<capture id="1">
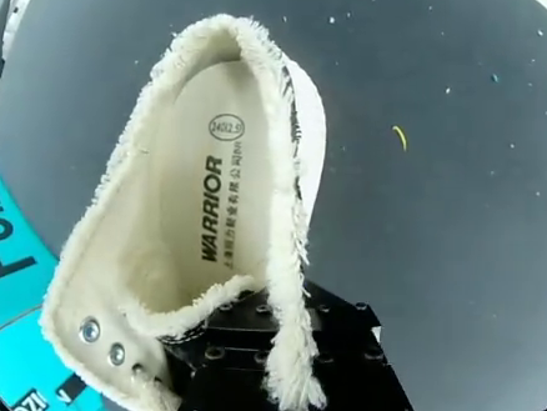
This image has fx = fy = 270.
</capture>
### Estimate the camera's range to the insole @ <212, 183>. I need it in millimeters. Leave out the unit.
118

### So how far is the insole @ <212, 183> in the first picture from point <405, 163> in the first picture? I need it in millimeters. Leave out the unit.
93

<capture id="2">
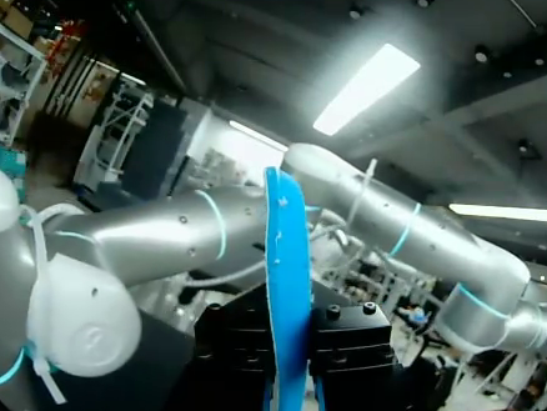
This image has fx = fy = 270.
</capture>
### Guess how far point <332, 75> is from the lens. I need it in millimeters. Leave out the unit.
2881

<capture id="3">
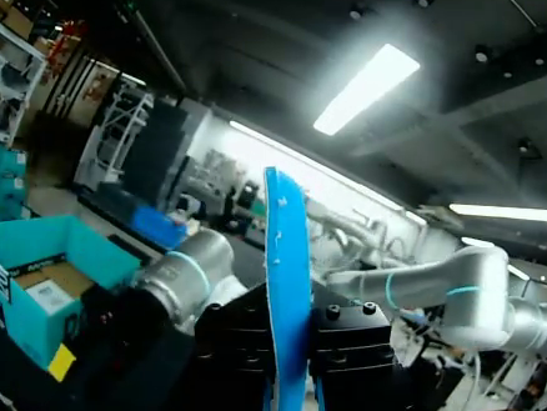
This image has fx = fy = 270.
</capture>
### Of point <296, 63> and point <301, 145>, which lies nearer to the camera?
point <296, 63>

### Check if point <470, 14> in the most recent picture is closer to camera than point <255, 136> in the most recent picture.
Yes.

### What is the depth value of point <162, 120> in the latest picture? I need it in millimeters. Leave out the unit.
1764

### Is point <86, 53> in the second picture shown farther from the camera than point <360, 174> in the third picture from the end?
Yes.

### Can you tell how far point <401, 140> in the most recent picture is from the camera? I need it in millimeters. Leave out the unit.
3069

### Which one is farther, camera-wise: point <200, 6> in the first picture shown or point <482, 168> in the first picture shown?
point <200, 6> in the first picture shown

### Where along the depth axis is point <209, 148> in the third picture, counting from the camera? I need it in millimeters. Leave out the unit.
4937

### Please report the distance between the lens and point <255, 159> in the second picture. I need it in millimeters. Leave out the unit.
5033

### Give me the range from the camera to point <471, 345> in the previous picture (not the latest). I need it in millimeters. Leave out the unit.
301

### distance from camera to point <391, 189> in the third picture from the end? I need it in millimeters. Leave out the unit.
121

